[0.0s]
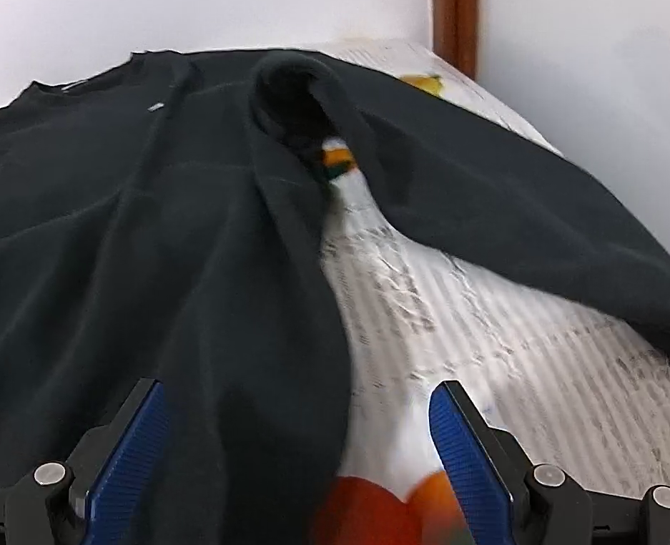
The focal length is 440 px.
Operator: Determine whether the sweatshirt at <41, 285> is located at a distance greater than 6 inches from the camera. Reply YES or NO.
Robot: YES
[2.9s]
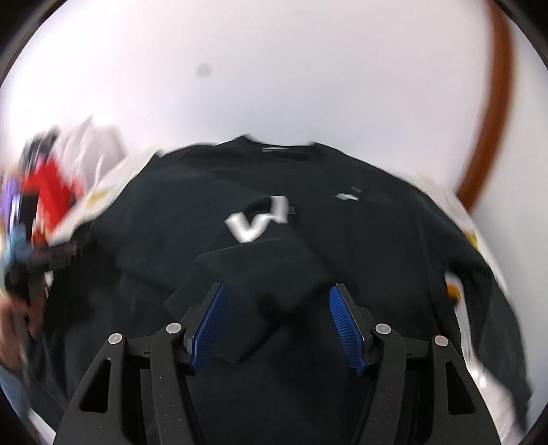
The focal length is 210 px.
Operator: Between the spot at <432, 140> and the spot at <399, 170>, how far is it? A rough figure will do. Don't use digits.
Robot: six inches
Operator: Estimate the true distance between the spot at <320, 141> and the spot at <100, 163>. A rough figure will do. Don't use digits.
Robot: twenty-seven inches
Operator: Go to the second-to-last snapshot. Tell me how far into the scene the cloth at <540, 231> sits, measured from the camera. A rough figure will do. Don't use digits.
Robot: nine inches
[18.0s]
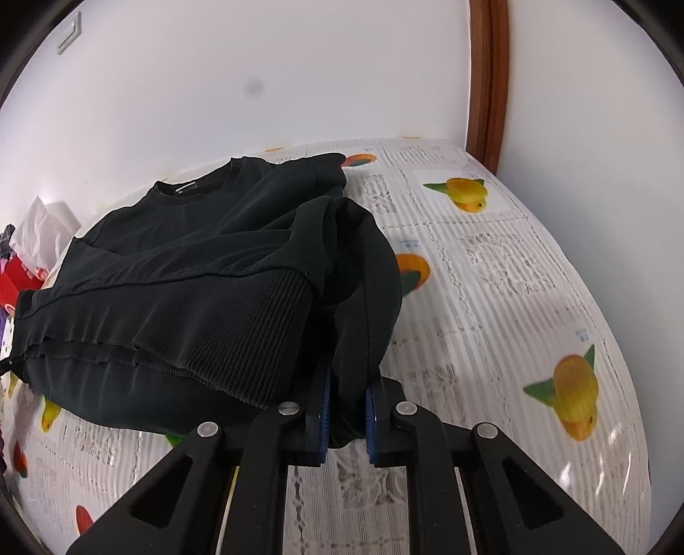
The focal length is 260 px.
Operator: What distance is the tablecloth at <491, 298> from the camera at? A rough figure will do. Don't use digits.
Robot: seven inches
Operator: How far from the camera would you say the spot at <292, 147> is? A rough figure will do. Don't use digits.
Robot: seventeen inches
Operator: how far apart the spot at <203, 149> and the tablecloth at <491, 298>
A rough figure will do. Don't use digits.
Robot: twenty-one inches
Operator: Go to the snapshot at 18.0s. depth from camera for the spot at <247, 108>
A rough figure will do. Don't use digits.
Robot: fourteen inches
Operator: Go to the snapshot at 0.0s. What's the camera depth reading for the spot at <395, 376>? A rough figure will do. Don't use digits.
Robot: seven inches
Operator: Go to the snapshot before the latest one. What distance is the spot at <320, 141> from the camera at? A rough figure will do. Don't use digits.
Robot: twenty inches
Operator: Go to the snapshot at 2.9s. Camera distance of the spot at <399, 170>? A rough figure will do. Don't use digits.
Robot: eighteen inches
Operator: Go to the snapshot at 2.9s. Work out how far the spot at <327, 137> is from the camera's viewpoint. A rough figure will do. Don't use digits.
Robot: nineteen inches
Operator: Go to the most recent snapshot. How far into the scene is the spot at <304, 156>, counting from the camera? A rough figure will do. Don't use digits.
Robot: fifteen inches
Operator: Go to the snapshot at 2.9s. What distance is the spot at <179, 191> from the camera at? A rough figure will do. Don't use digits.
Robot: twelve inches
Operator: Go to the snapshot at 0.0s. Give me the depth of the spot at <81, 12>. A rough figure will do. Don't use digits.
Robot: twenty inches
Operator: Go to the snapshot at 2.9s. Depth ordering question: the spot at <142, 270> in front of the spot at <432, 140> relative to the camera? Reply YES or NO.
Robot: YES
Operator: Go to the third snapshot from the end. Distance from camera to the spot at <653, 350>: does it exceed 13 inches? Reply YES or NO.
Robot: NO
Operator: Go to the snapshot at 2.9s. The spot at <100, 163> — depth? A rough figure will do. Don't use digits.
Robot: nineteen inches
